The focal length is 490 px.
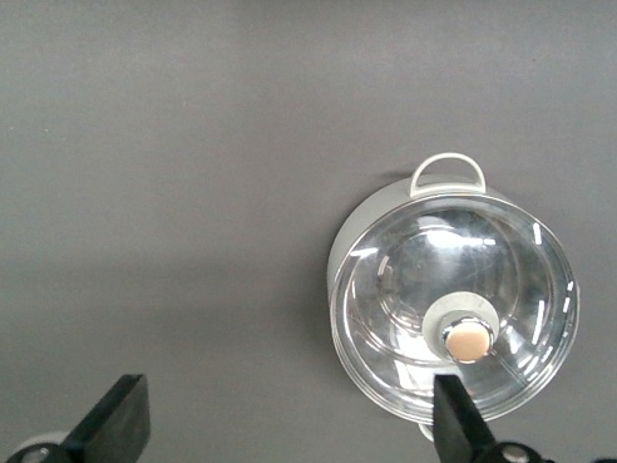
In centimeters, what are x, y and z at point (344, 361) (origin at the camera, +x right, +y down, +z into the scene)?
(3.5, 12.7, 47.4)

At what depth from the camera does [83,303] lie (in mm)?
622

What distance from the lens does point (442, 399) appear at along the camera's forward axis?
0.138 meters

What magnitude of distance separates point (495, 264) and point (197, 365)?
1.281 feet

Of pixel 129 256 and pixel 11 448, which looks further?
pixel 11 448

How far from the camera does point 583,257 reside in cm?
58.3

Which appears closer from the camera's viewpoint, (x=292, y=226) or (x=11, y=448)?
(x=292, y=226)

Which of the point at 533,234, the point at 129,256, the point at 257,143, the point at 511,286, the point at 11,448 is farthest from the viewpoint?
the point at 11,448

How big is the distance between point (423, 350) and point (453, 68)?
32.8cm

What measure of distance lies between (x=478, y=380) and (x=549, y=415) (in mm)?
202

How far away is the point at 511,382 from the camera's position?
1.628 feet

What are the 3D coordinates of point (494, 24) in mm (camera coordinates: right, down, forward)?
(207, -230, 528)

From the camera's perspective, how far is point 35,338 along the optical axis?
0.635 m

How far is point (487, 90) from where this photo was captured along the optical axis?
544 millimetres

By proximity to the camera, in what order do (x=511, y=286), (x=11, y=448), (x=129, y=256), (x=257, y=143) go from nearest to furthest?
(x=511, y=286) → (x=257, y=143) → (x=129, y=256) → (x=11, y=448)

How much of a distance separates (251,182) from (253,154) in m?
0.033

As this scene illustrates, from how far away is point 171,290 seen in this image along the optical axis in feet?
2.011

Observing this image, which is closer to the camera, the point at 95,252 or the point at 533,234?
the point at 533,234

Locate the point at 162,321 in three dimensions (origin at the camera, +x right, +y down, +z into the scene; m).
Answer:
(-0.186, 0.115, 0.623)

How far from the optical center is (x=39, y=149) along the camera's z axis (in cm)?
58.1

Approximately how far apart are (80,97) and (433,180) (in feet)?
1.361

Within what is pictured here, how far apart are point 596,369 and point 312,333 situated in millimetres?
365

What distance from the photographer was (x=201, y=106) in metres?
0.561
